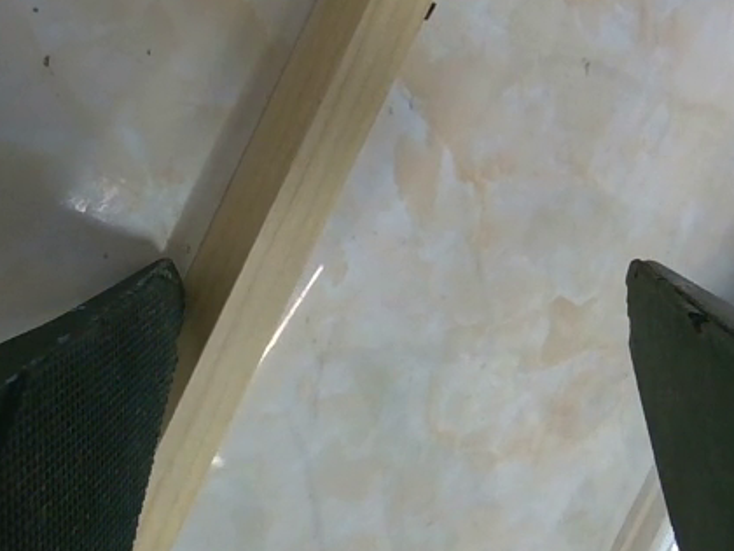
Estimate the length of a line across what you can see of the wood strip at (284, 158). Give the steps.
Actual size ~ 2.2 cm
Edges: (250, 142), (342, 186)
Apparent size = sqrt((342 - 250)**2 + (186 - 142)**2) = 102 px
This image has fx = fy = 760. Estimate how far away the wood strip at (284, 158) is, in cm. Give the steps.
Distance from the camera = focal length * actual size / apparent size = 760 * 2.2 / 102 = 16.4 cm
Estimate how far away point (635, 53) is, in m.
0.239
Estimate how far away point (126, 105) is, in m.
0.134
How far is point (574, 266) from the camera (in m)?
0.260
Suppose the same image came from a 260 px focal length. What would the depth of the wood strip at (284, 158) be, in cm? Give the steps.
Distance from the camera = focal length * actual size / apparent size = 260 * 2.2 / 102 = 5.6 cm
